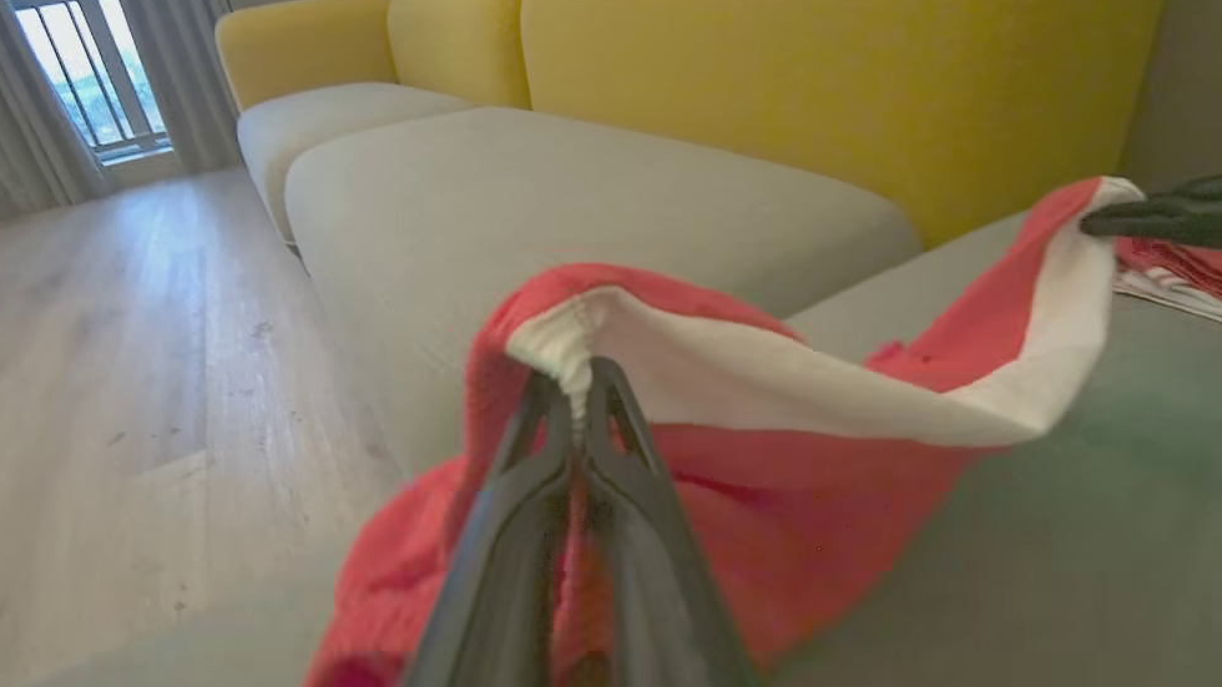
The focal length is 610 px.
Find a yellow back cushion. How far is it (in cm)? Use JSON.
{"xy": [869, 23], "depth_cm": 67.5}
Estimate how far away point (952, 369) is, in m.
0.226
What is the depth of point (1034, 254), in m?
0.234
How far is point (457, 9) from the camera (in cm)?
168.0
